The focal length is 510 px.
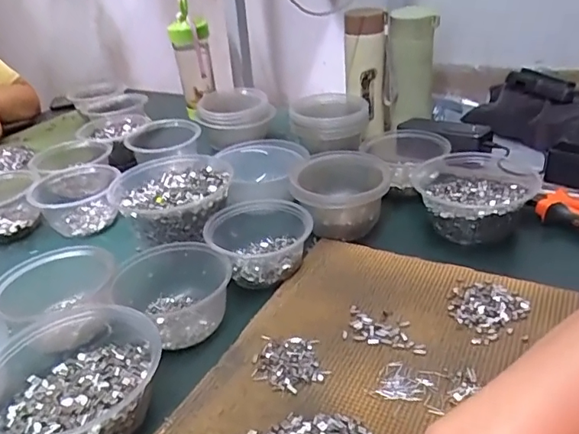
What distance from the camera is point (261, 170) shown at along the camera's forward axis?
2.427 ft

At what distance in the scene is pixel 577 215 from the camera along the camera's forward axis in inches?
22.24

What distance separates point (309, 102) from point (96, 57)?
838mm

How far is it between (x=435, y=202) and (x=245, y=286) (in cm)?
22.7

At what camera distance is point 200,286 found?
52.9 cm

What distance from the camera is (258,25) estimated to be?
102.3 cm

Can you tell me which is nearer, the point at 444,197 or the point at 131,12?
the point at 444,197

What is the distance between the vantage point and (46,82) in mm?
1556

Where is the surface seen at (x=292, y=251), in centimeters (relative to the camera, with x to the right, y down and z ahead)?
(0.4, 3.7, 55.4)

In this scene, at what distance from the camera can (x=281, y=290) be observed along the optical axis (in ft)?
1.710

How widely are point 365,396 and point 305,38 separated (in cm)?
76.7

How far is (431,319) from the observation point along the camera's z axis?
1.520ft

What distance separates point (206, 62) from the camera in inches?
37.19

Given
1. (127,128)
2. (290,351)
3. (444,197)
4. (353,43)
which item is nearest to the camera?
(290,351)

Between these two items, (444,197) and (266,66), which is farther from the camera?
(266,66)

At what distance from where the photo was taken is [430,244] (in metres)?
0.596

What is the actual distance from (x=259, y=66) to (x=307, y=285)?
0.705 metres

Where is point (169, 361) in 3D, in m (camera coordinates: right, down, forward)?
(-0.107, 0.129, 0.460)

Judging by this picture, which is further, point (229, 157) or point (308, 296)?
point (229, 157)

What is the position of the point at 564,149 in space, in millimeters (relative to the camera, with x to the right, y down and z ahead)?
(335, -82, 627)

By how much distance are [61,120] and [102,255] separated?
0.620m

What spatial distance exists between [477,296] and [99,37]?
120.0 centimetres

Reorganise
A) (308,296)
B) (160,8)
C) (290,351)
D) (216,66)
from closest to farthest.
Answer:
1. (290,351)
2. (308,296)
3. (216,66)
4. (160,8)
